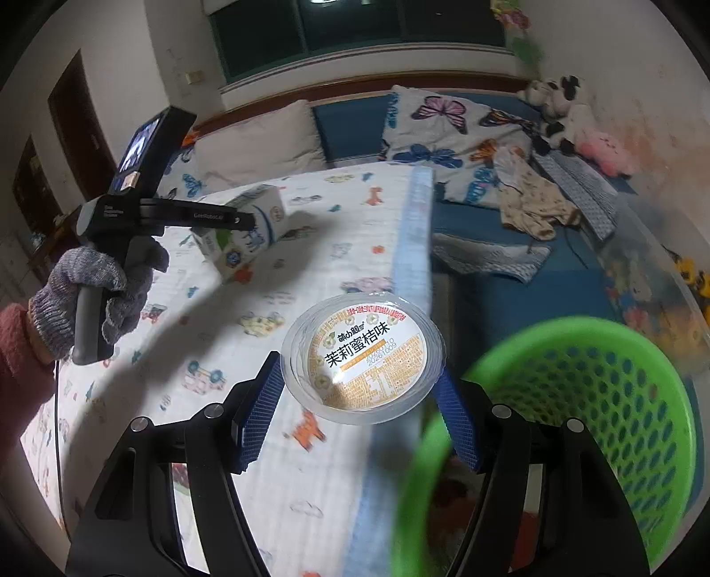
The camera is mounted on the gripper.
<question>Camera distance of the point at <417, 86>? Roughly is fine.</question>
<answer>42 inches.</answer>
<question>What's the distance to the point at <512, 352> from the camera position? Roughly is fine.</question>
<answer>6 inches.</answer>
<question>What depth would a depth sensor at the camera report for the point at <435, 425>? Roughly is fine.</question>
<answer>5 inches.</answer>
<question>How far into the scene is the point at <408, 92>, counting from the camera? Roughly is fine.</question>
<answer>33 inches.</answer>
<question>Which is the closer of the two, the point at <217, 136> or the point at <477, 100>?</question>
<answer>The point at <477, 100>.</answer>
